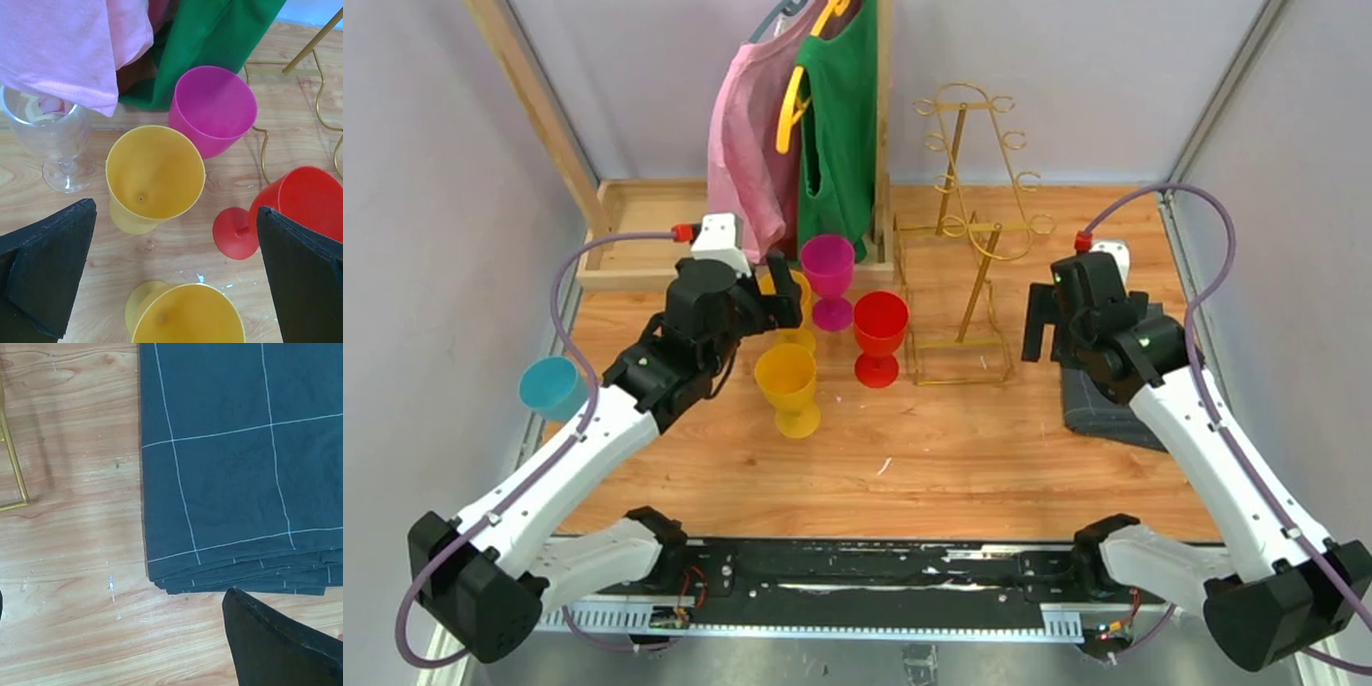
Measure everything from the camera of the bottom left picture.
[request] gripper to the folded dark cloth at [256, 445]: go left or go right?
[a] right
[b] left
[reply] [a]
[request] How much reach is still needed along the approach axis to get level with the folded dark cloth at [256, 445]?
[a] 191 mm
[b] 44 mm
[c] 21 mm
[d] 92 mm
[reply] [a]
